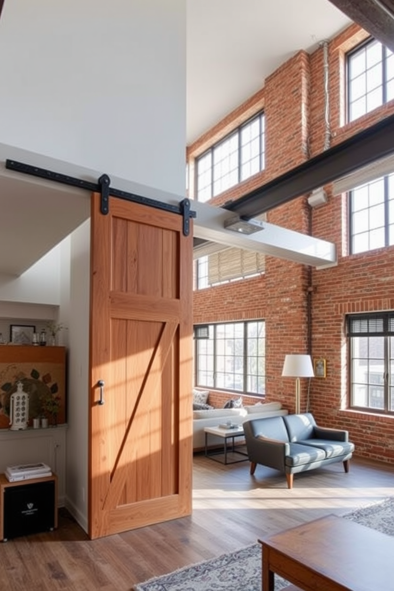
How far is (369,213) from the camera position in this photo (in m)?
6.91

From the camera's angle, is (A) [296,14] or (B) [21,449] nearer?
(B) [21,449]

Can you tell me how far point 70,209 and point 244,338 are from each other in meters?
5.81

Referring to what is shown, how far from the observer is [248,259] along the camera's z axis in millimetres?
9039

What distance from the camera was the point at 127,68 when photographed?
4.11m

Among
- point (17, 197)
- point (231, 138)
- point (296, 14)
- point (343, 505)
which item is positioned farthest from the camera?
point (231, 138)

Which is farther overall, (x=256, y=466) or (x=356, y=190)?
(x=356, y=190)

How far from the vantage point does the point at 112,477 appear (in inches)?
143

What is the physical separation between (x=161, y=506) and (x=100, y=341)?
1608 millimetres

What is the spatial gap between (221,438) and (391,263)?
3.64 m

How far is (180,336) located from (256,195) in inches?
68.4

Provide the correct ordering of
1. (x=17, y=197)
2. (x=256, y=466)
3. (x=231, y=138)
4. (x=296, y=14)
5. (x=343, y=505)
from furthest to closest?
(x=231, y=138)
(x=296, y=14)
(x=256, y=466)
(x=343, y=505)
(x=17, y=197)

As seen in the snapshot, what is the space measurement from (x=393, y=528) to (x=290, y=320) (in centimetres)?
417

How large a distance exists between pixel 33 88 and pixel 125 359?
2359mm

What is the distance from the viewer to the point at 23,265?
5691 millimetres

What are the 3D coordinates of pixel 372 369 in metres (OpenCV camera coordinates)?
(2.68, 1.14, 6.66)

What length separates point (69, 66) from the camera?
12.3ft

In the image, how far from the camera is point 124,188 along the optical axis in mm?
3930

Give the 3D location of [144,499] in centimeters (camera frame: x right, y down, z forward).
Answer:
(-46, 179, 383)

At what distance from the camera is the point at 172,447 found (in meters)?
4.06

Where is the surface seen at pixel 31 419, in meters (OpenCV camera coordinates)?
(-1.64, 1.23, 4.34)

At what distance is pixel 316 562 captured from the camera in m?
2.32

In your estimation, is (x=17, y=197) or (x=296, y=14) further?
(x=296, y=14)
